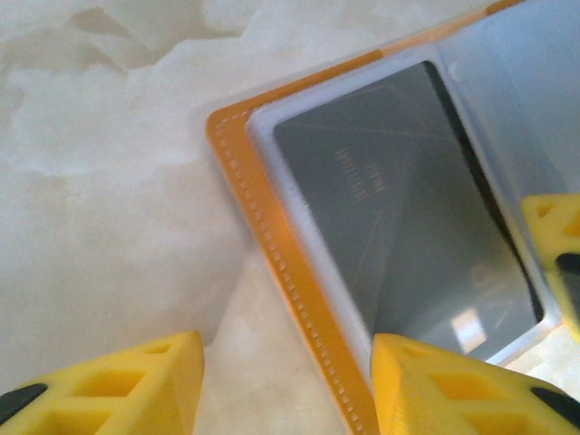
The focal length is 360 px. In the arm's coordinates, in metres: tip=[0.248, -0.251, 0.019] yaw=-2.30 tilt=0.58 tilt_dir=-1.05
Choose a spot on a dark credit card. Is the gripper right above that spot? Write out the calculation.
Dark credit card: at (408, 227)
Where the gripper would land: (281, 343)
Offset right in the picture ≈ 0.034 m
Offset up in the picture ≈ 0.033 m
Picture right, in the arm's axes = (cos(yaw), sin(yaw)) = (cos(-2.30), sin(-2.30)) = (-0.666, -0.746)
Picture up, in the arm's axes = (-sin(yaw), cos(yaw)) = (0.746, -0.666)
Move = offset right × picture right + offset up × picture up = 0.034 × (-0.666, -0.746) + 0.033 × (0.746, -0.666) = (0.002, -0.047) m
Target = tip + move = (0.248, -0.251) + (0.002, -0.047) = (0.250, -0.298) m
Length of the move = √(0.002² + (-0.047)²) = 0.047 m
Lined up (within 0.02 m)? 0.047 ≥ 0.02, so no
